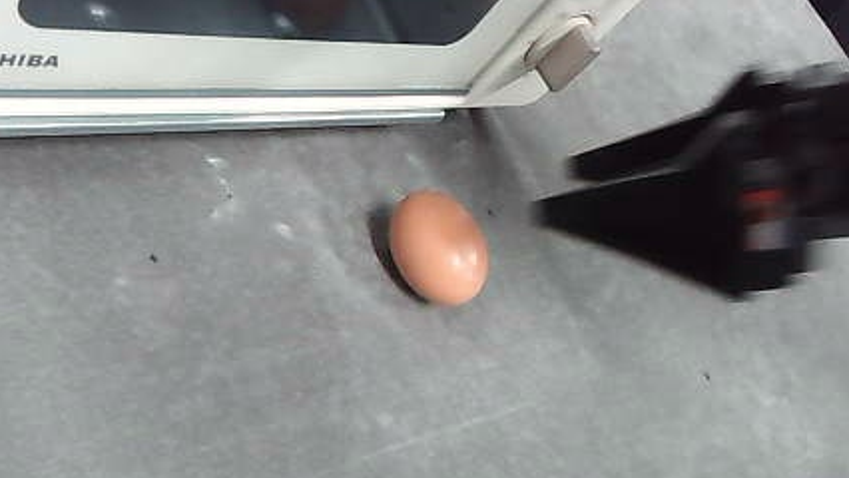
How broad is the egg?
It's about 47 millimetres across.

Depth to the egg, please.
The camera is 439 millimetres from the egg.

